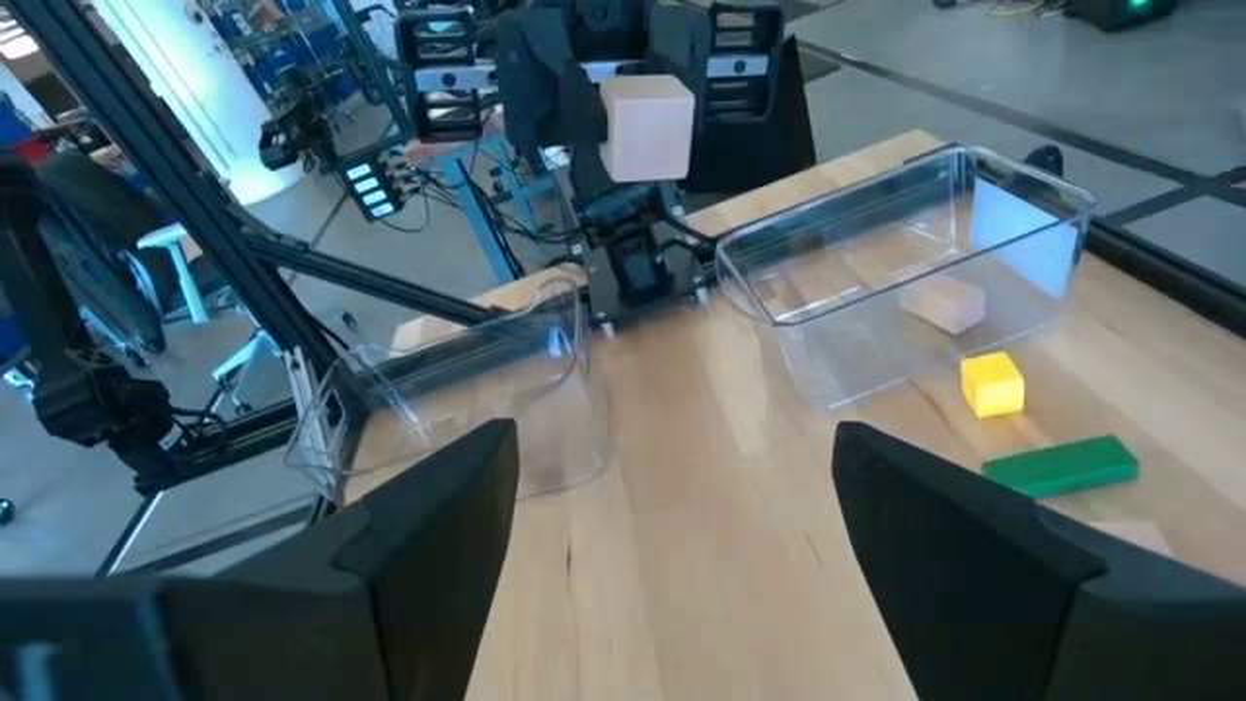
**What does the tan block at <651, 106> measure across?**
1.4 inches or so.

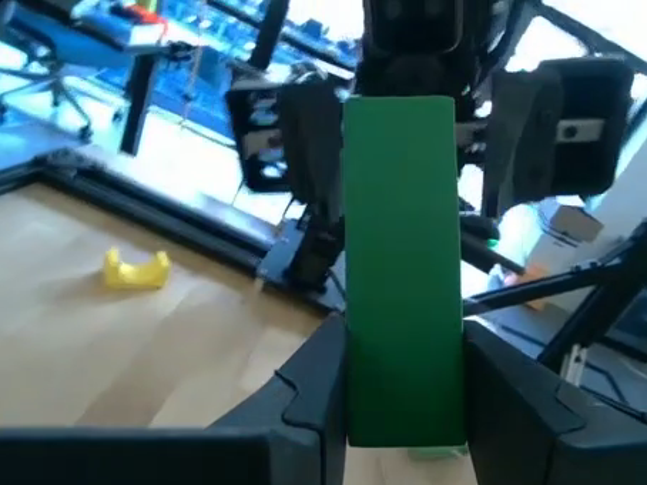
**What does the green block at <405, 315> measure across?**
0.9 inches or so.

